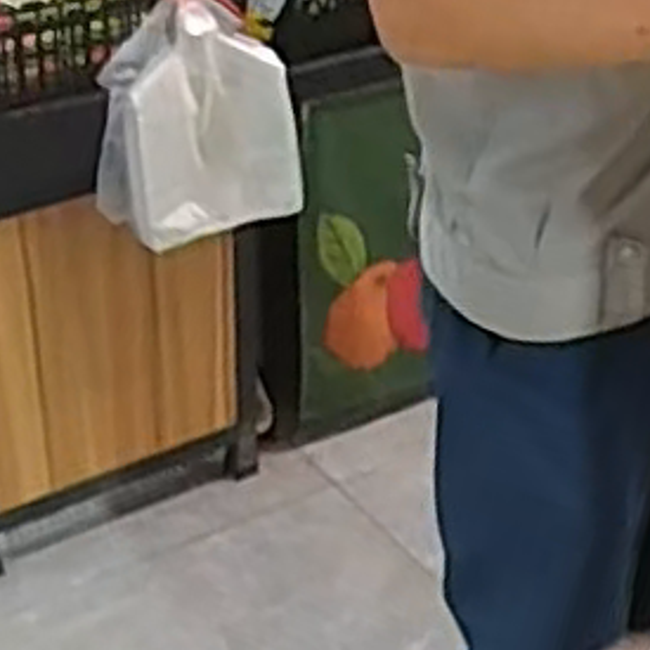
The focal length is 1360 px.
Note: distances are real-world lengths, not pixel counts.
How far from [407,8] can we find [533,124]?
13.9 cm

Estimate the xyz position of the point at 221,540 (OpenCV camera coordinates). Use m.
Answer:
(-0.170, 0.351, 2.215)

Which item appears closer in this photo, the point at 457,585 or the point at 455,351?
the point at 455,351

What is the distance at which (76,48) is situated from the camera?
1.794 meters

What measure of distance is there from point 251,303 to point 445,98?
1.243 metres

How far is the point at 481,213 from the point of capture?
102.0 centimetres

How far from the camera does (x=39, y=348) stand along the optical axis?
1.990 m

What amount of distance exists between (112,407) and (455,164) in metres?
1.219

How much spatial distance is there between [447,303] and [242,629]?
1.025 meters

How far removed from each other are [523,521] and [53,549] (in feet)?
4.051

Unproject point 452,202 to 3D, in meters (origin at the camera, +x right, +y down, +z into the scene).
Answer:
(0.097, -0.094, 1.052)

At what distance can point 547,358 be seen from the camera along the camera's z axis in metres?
1.072

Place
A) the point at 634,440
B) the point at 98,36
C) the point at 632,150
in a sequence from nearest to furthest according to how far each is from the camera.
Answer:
the point at 632,150
the point at 634,440
the point at 98,36

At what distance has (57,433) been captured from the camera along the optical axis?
208.6 cm

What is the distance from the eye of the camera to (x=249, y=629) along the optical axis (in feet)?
6.540

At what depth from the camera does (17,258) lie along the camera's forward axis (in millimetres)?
1897

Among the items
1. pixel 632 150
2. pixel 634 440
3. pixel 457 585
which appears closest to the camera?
pixel 632 150

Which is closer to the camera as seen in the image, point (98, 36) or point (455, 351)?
point (455, 351)

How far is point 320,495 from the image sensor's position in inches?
92.95

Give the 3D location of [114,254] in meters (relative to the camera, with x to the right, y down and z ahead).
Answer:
(-0.311, -0.105, 1.987)

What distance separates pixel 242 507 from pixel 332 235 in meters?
0.484

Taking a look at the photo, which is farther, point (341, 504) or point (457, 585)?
point (341, 504)

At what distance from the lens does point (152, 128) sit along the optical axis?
1.867m
